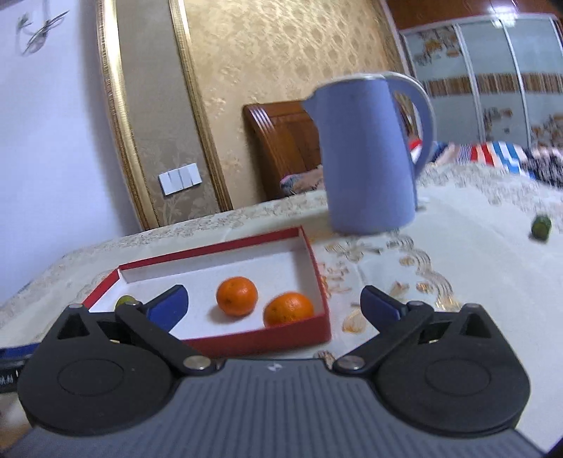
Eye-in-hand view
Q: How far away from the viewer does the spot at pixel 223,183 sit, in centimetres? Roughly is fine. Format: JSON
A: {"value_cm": 118}
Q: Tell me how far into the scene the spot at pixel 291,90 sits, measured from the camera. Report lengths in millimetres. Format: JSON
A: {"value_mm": 1446}
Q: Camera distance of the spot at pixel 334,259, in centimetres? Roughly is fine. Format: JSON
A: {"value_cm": 33}
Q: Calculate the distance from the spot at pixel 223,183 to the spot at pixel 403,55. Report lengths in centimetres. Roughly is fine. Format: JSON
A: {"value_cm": 301}
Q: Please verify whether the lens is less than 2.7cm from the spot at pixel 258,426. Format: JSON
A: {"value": false}
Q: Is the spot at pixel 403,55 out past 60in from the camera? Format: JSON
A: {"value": true}
